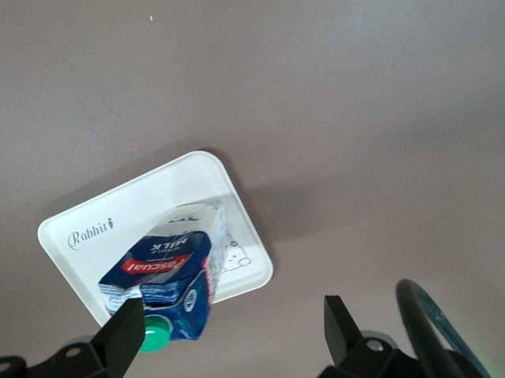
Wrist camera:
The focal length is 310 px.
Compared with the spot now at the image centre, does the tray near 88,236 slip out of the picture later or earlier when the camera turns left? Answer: later
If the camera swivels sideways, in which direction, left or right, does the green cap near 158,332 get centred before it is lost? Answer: left
